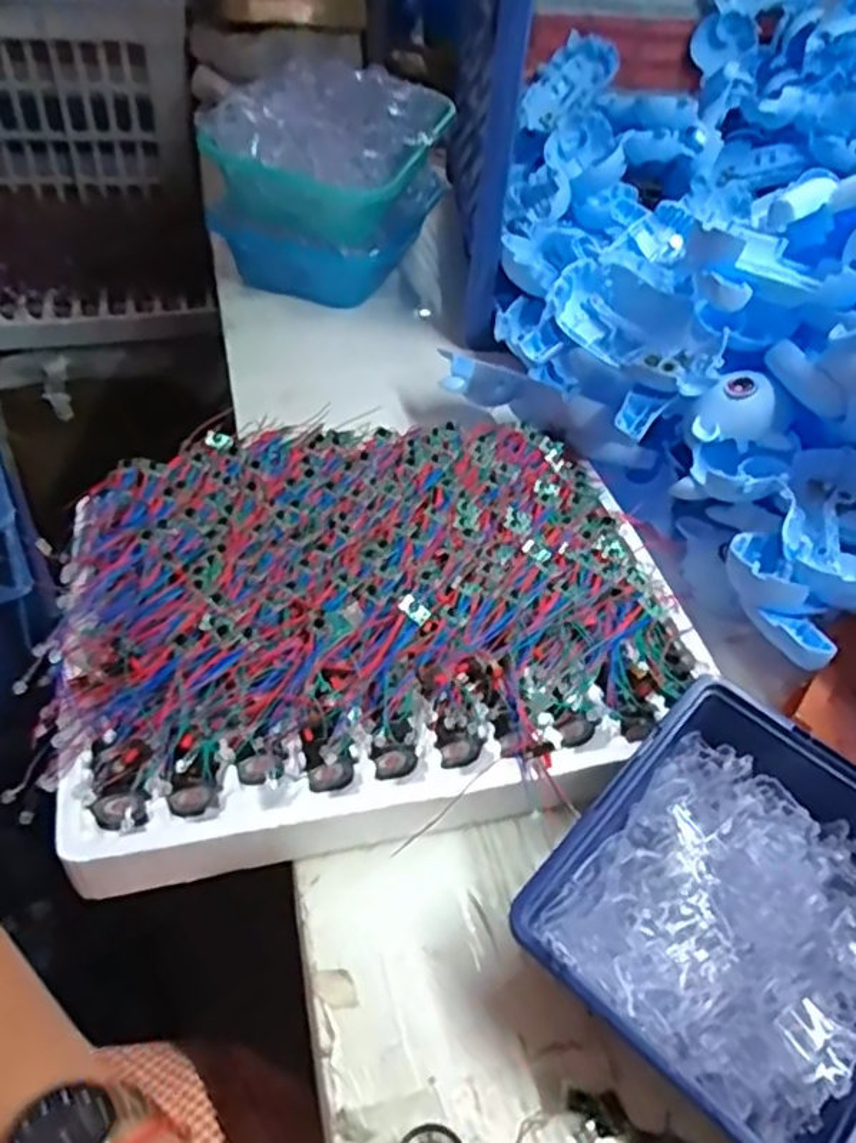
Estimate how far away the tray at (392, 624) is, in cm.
47.9
